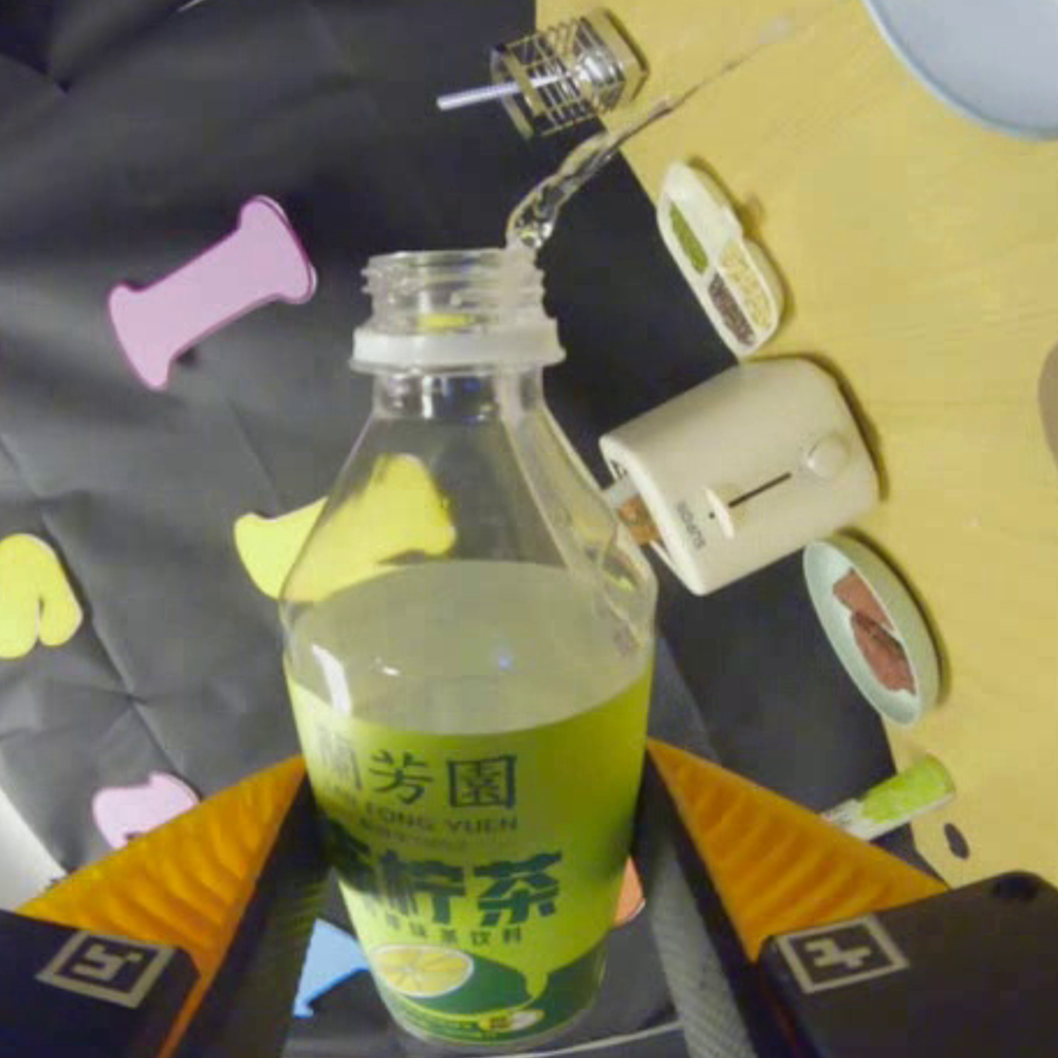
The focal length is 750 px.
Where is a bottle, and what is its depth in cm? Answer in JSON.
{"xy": [467, 616], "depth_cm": 9.4}
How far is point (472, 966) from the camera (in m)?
0.10
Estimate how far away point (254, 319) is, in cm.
86.5
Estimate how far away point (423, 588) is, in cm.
9.5
